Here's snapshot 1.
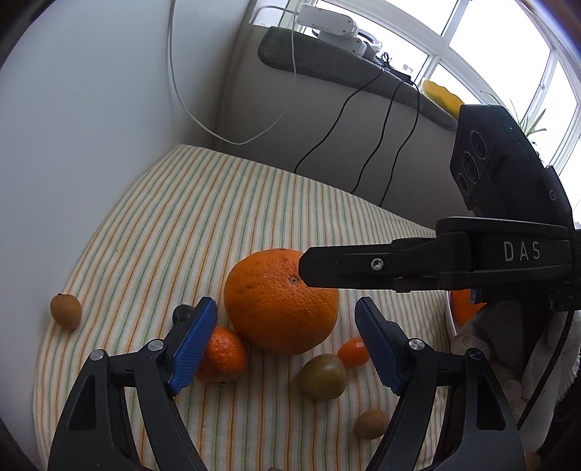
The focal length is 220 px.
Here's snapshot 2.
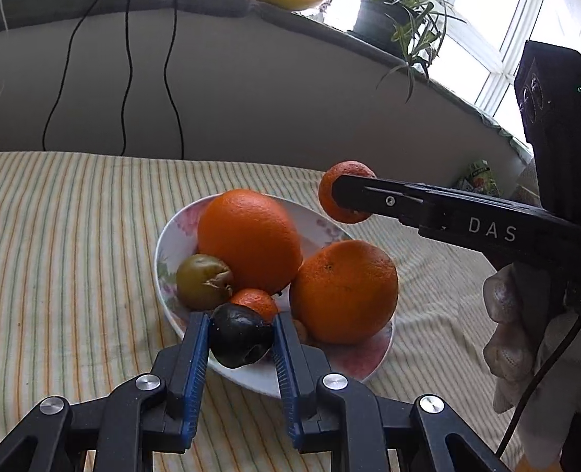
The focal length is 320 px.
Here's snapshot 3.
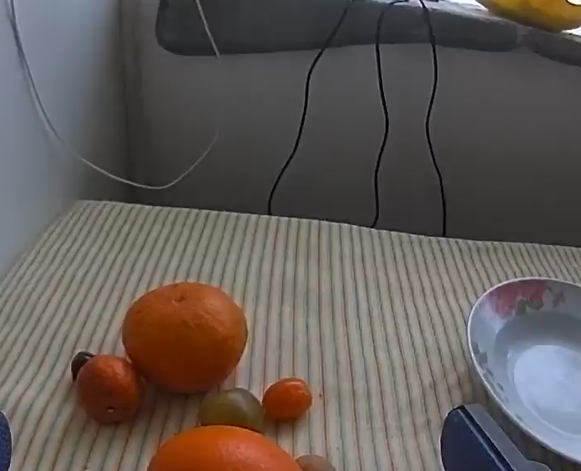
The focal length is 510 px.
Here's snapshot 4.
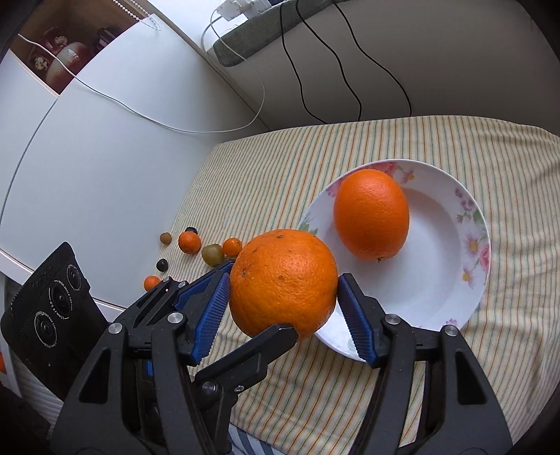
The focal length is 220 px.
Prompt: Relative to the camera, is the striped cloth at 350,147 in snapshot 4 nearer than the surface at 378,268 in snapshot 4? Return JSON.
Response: {"estimate": false}

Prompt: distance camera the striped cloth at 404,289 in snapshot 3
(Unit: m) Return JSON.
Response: {"estimate_m": 0.405}

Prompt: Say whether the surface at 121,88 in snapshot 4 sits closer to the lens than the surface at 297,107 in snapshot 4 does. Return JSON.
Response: {"estimate": true}

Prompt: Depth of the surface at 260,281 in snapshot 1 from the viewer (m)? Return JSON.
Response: {"estimate_m": 0.121}

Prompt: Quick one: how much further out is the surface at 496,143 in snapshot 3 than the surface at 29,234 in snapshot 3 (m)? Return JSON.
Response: {"estimate_m": 0.181}

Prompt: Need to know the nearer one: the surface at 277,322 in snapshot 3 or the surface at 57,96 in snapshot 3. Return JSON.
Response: {"estimate": "surface at 277,322 in snapshot 3"}

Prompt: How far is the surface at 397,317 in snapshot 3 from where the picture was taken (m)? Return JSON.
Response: {"estimate_m": 0.376}

